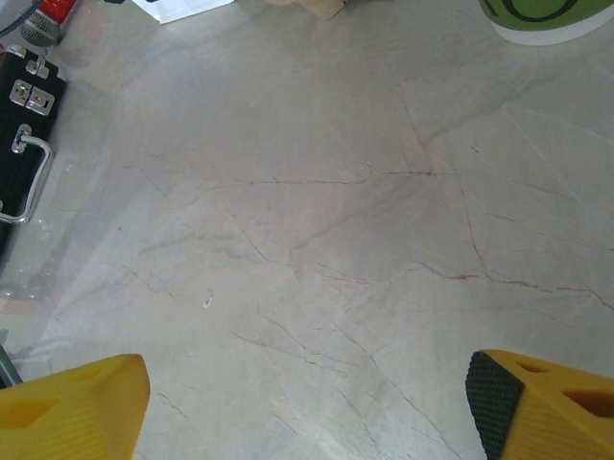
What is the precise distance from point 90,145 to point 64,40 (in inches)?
9.65

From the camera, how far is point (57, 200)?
417mm

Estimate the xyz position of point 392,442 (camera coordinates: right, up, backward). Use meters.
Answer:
(0.040, -0.094, -0.166)

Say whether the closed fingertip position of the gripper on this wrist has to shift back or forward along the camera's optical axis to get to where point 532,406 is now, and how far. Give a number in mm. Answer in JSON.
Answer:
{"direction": "back", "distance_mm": 24}

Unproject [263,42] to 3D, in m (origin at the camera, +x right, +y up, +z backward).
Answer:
(-0.030, 0.144, -0.285)

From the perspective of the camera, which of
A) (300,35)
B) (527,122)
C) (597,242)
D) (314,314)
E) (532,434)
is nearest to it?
(532,434)

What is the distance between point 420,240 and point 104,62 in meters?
0.437

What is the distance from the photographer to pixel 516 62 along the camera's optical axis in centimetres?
17.7

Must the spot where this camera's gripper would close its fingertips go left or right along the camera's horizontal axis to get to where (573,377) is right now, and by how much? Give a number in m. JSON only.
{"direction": "right", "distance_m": 0.052}

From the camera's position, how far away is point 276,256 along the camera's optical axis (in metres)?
0.228

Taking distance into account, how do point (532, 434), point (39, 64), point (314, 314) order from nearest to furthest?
point (532, 434), point (314, 314), point (39, 64)

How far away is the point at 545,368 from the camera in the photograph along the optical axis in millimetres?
78

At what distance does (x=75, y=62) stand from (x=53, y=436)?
0.560 meters

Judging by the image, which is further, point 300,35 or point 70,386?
point 300,35

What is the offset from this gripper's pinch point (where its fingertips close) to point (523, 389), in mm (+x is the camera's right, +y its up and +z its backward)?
(41, 5, 21)

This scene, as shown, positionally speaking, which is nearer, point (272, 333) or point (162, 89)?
point (272, 333)

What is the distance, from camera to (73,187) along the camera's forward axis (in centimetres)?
40.3

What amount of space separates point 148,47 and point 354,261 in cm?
33.6

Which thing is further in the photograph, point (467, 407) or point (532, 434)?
point (467, 407)

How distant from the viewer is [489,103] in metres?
0.179

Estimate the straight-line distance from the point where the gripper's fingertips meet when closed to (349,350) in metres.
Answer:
0.101

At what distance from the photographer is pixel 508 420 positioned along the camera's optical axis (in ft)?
0.252

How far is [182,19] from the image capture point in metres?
0.362

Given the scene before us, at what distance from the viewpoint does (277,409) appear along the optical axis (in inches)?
7.96

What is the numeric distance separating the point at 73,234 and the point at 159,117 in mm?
152

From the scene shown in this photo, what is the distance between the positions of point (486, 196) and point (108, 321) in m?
0.293

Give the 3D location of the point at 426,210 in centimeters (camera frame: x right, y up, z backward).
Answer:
(6.0, 1.0, -18.4)
